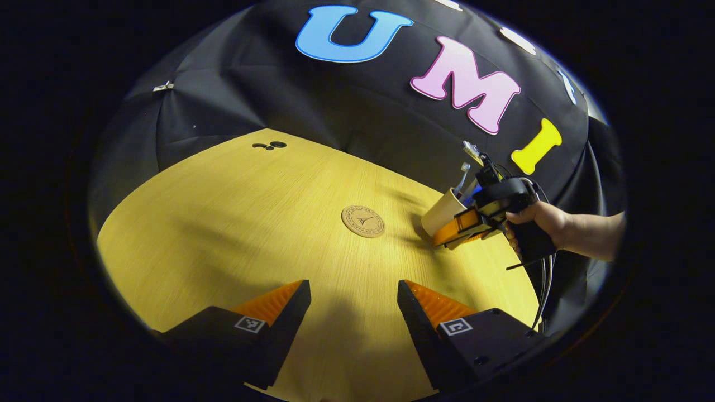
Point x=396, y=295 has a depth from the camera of 209 mm.
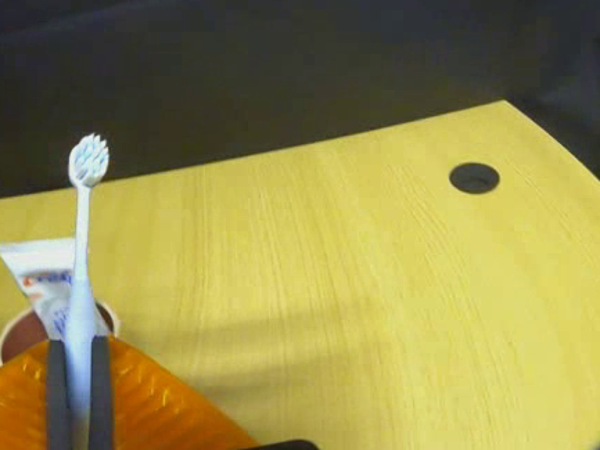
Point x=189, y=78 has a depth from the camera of 431 mm.
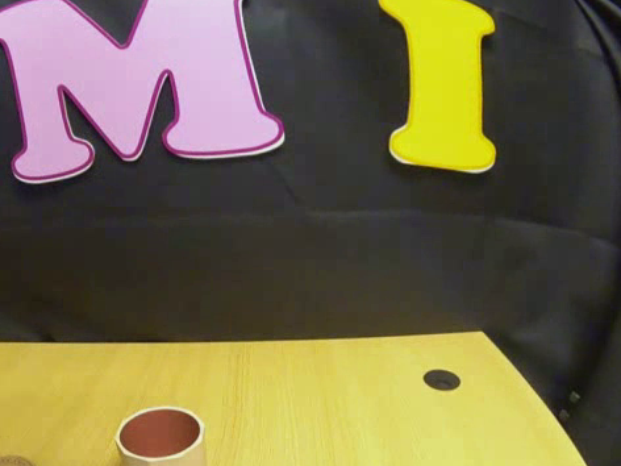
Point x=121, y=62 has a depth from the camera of 479 mm.
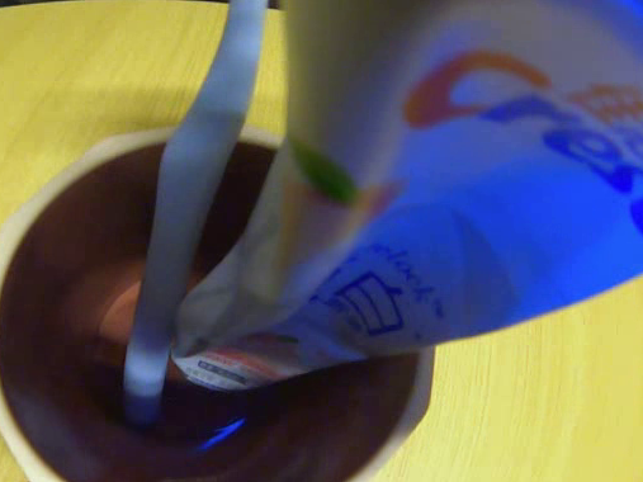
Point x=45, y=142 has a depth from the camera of 201 mm.
